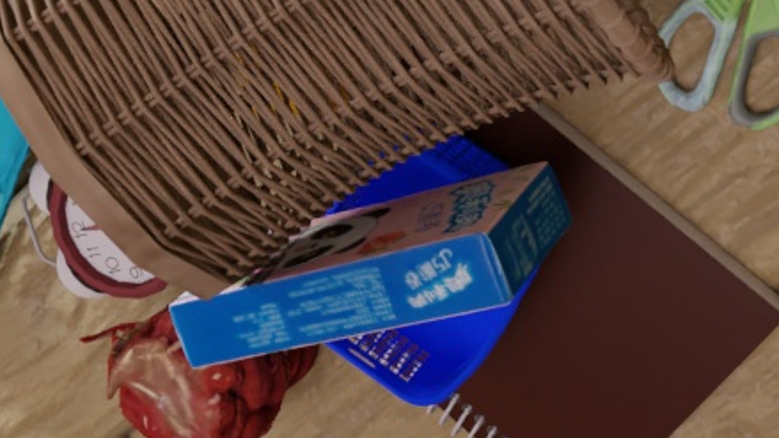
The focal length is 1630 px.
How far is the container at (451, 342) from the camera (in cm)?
76.0
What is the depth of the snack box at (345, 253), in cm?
68.9
